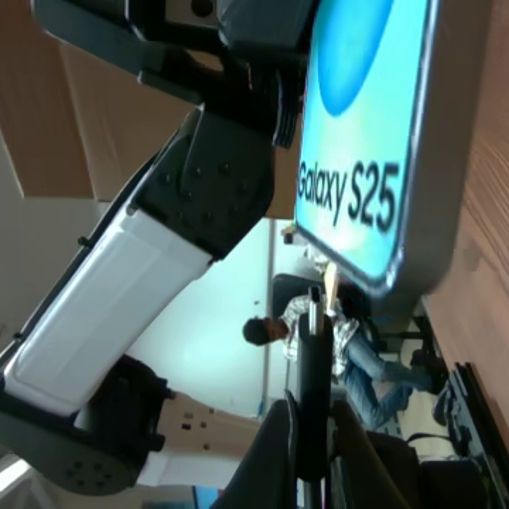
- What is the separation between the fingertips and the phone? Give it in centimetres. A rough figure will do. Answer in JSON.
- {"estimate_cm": 7}
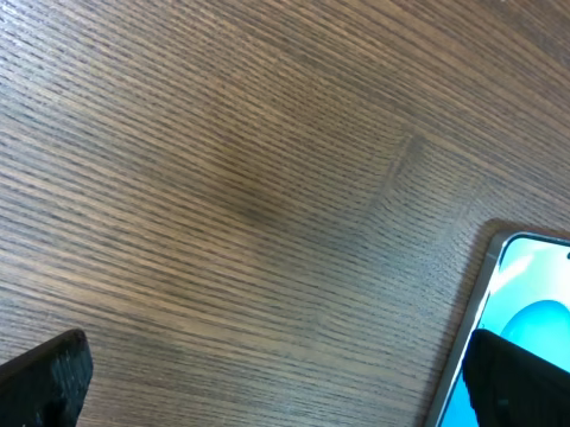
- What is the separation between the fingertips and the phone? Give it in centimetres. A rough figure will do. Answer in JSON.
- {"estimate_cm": 13}
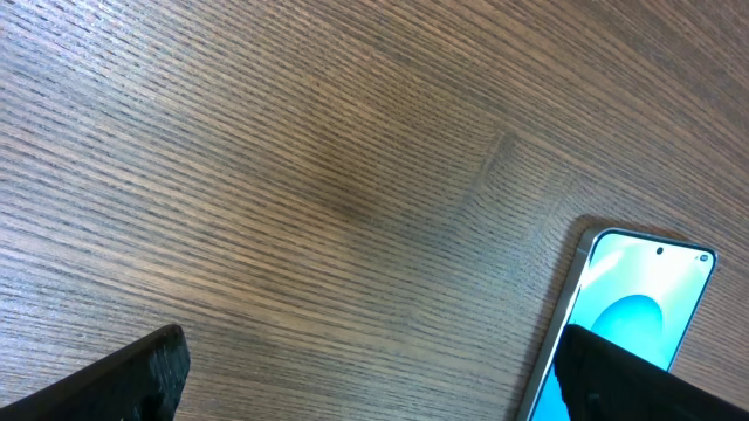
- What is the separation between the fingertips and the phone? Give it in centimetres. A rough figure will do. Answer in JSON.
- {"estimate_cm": 13}
